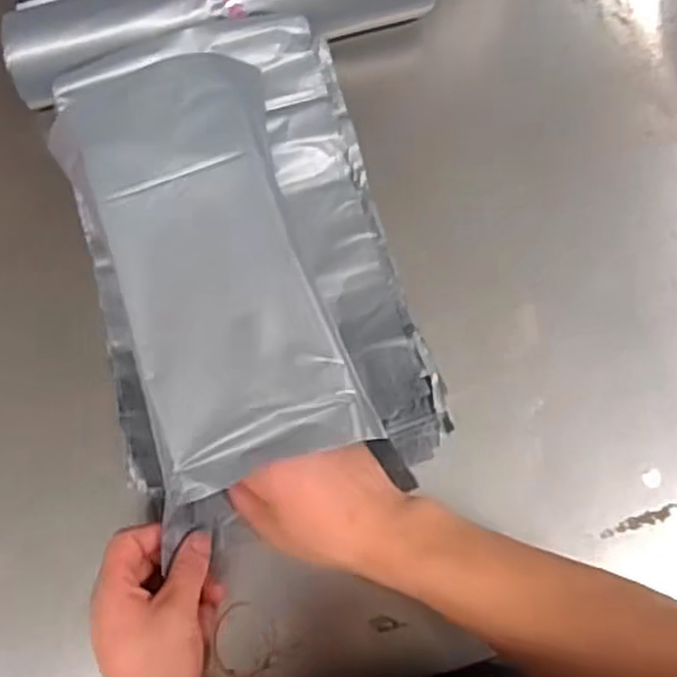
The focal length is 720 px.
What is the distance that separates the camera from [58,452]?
1.839 feet

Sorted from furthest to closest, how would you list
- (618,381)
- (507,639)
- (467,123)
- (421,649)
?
(467,123) > (618,381) > (421,649) > (507,639)

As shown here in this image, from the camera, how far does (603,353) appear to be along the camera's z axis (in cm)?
62.4

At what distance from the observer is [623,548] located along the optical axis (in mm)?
574

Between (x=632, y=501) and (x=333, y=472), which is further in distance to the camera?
(x=632, y=501)

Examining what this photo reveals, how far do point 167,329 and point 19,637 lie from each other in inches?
10.05

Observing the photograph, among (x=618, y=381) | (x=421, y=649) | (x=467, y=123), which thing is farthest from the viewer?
(x=467, y=123)

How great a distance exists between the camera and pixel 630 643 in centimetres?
41.2

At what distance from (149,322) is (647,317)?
41.7cm

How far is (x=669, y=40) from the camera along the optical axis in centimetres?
73.2

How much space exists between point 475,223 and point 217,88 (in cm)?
27.8

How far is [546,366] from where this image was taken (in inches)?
24.07

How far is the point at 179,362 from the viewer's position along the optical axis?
0.473 meters

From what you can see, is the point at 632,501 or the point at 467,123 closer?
the point at 632,501

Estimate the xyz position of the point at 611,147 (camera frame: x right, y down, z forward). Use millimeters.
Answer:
(263, -187, 723)

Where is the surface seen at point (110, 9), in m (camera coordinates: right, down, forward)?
(-0.213, -0.308, 0.628)

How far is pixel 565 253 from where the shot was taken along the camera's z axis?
66.3cm

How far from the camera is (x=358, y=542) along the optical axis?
45.9 centimetres

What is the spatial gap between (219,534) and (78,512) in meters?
0.119

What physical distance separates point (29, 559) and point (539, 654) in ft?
1.166

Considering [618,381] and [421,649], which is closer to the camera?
[421,649]

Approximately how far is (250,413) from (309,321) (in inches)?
2.79

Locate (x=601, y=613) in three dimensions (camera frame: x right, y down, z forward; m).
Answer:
(0.136, 0.143, 0.422)
